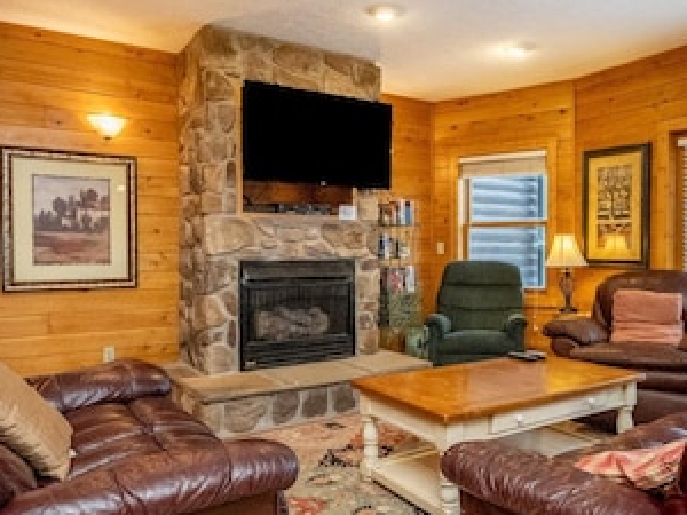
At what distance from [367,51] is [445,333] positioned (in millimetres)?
2208

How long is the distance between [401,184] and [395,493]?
12.4 ft

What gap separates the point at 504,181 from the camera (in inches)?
231

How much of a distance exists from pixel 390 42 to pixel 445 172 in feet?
6.38

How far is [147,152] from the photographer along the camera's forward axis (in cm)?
477

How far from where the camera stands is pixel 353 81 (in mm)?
4880

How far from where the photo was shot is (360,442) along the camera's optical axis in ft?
11.7

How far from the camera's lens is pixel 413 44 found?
4.55 metres

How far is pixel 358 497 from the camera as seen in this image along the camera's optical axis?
2.77 metres

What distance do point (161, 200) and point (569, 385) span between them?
3.31m

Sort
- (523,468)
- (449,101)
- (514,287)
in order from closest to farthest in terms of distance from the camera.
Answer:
(523,468)
(514,287)
(449,101)

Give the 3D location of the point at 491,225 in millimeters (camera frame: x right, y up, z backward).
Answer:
(1476, 307, -5927)

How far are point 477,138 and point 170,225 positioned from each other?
2.96 metres

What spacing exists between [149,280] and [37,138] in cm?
117

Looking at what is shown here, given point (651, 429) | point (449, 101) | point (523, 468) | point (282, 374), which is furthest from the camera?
point (449, 101)

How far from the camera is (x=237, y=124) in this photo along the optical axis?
4.41 meters

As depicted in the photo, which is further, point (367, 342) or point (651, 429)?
point (367, 342)

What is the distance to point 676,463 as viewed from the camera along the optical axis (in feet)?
4.29

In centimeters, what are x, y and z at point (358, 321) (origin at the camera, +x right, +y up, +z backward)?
(15, -51, -486)

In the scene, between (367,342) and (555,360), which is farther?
(367,342)

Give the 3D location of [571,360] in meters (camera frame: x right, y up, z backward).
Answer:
(1.34, -0.60, -3.44)

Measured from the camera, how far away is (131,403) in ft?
8.65
